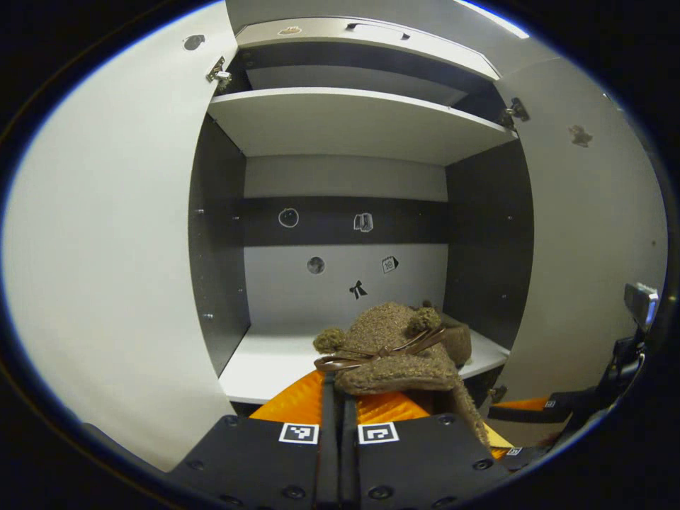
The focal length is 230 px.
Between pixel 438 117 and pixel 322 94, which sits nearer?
pixel 322 94

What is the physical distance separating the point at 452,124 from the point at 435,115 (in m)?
0.04

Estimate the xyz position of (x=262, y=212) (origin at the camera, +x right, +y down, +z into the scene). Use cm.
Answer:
(-17.5, -11.1, 48.3)

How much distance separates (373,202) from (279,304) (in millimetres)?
354

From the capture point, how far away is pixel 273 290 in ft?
1.66

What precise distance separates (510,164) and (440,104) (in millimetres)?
300

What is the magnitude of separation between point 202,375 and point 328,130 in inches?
18.41

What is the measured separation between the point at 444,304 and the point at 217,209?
0.60m

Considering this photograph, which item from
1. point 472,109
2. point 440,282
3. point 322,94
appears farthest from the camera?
point 440,282

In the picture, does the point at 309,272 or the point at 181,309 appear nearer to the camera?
the point at 181,309

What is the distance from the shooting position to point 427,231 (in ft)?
1.78

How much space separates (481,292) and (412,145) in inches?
15.17

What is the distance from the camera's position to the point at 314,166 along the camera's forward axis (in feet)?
1.60

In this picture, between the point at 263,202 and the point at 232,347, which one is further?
the point at 263,202

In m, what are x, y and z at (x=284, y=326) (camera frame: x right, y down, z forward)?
(-0.133, 0.193, 0.505)

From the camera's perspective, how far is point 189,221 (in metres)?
0.23

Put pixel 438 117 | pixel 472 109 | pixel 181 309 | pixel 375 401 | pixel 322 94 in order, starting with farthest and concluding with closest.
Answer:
pixel 472 109 > pixel 438 117 > pixel 322 94 > pixel 181 309 > pixel 375 401

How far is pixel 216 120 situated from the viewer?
0.859 feet

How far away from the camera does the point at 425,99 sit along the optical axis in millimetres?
421

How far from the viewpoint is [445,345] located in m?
0.29

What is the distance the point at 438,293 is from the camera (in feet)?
1.87

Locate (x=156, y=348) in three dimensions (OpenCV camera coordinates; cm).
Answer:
(-15.3, 8.7, 12.6)

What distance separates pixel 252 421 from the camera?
0.06 metres
